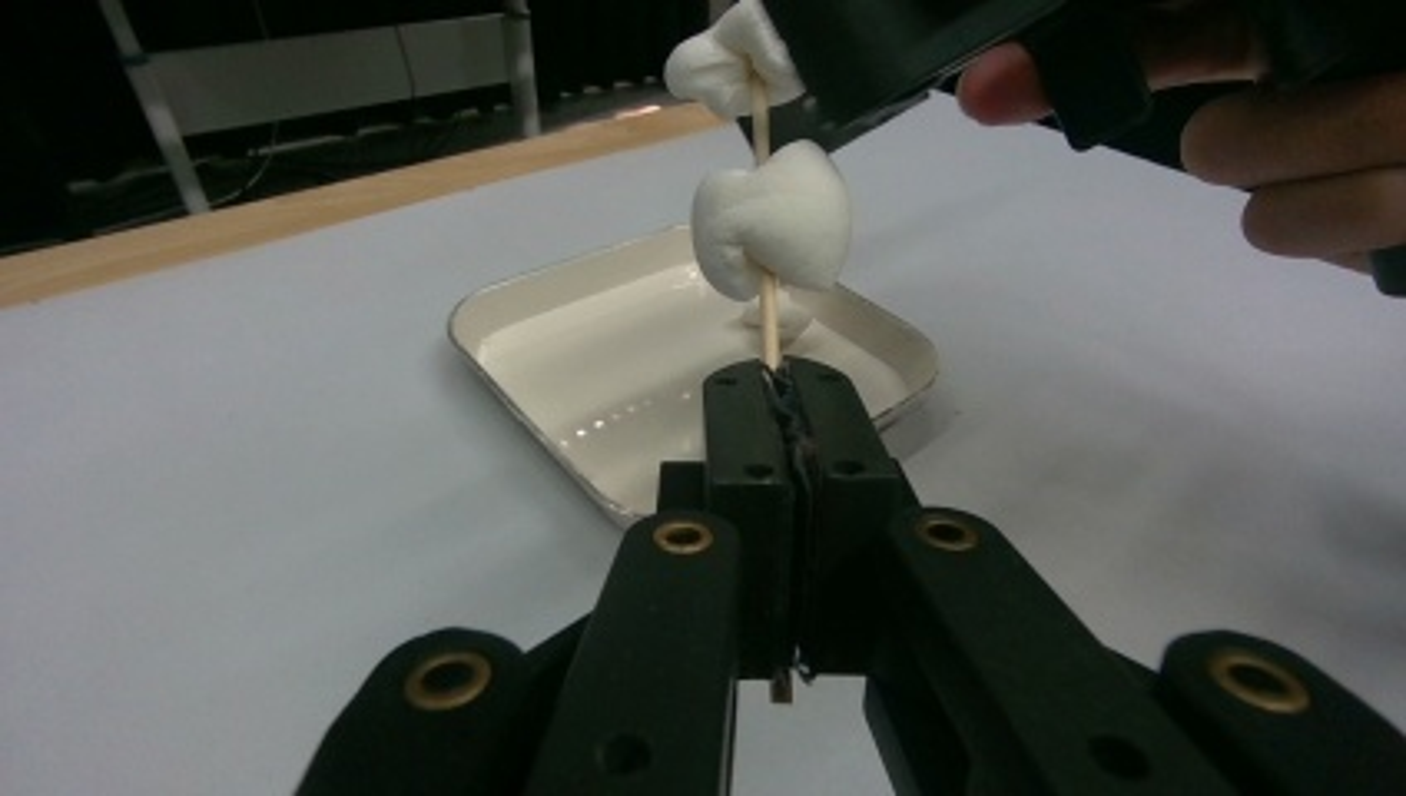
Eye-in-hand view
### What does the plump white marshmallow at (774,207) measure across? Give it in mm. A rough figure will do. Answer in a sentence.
I'd estimate 36 mm.

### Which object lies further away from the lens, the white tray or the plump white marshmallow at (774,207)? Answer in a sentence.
The more distant is the white tray.

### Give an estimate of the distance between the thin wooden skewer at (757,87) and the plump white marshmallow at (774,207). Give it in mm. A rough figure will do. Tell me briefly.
Roughly 27 mm.

